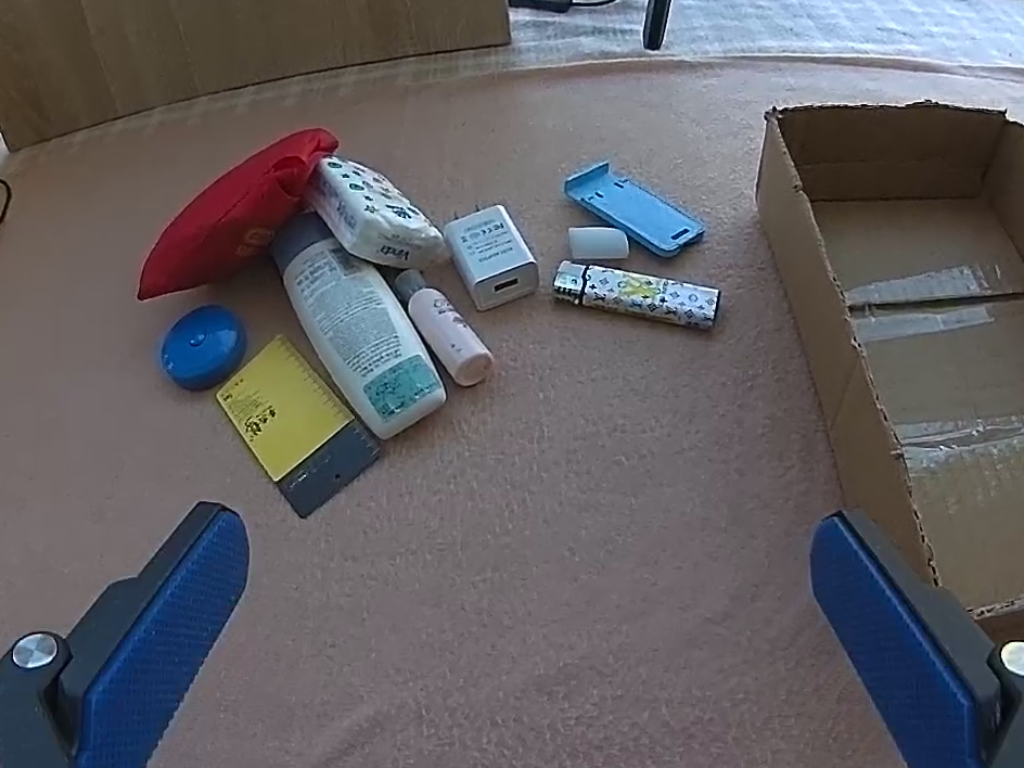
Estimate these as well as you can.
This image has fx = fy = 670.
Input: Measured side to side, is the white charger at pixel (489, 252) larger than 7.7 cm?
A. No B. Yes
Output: A. No
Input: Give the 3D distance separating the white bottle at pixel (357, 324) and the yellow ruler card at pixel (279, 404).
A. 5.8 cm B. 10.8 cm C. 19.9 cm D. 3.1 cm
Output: A. 5.8 cm
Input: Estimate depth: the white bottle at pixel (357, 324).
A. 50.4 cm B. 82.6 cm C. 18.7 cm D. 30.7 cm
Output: D. 30.7 cm
